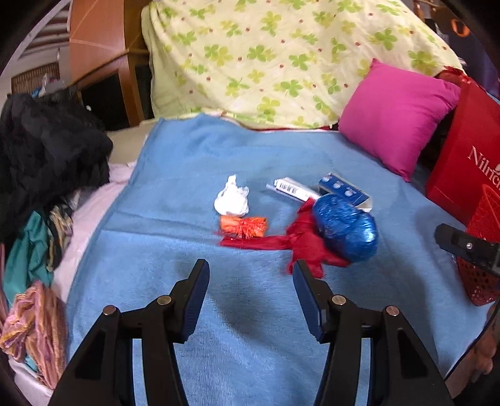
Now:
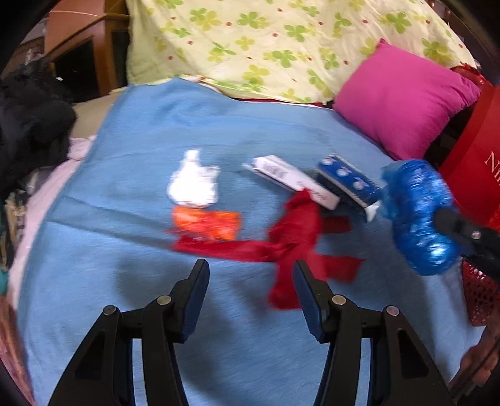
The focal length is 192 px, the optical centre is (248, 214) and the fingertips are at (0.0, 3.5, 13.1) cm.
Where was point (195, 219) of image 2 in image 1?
[235, 223]
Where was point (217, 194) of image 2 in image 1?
[248, 206]
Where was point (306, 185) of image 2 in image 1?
[311, 196]
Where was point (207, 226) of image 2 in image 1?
[244, 228]
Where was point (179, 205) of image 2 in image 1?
[222, 215]
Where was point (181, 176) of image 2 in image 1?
[225, 194]
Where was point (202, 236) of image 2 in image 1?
[240, 235]
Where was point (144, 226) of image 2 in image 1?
[195, 230]
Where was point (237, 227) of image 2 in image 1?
[264, 228]
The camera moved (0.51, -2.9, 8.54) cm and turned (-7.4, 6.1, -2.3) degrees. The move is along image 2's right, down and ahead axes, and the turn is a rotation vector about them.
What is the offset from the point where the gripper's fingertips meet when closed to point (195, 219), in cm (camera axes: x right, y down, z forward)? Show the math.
Same point in image 1: (235, 223)
Lens distortion: small
Corrected for the turn = (235, 223) rotated by (7.4, -6.1, 2.3) degrees = (214, 197)
Parallax in y = 197 - 219 = -22 px
Pixels from centre = 197 - 214 = -17 px
Depth = (focal length × move down - pixels from centre × move ahead) / parallax = (192 × (-2.9) - (-17) × 8.54) / (-22) = (-556.8 - (-145.18)) / (-22) = -411.62 / (-22) = 18.7 cm
Right of the camera ≈ -5.4 cm
Down from the camera ≈ 0.5 cm
Offset = (right, down, depth) - fingertips = (-5.4, 0.5, 18.7) - (0.0, 3.5, 13.1) = (-5.4, -3.0, 5.6) cm
Would closing now pinch that exact spot? no
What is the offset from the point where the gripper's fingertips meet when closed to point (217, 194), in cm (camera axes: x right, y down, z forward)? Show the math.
Same point in image 1: (248, 206)
Lens distortion: too large to triangulate
Depth ≈ 23.5 cm
Right of the camera = (x - centre x) × depth / focal length = (217 - 248) × 23.5 / 192 = -3.8 cm
Down from the camera = (y - centre y) × depth / focal length = (194 - 214) × 23.5 / 192 = -2.4 cm
Offset = (right, down, depth) - fingertips = (-3.8, -2.4, 23.5) - (0.0, 3.5, 13.1) = (-3.8, -5.9, 10.4) cm
Would closing now pinch that exact spot? no
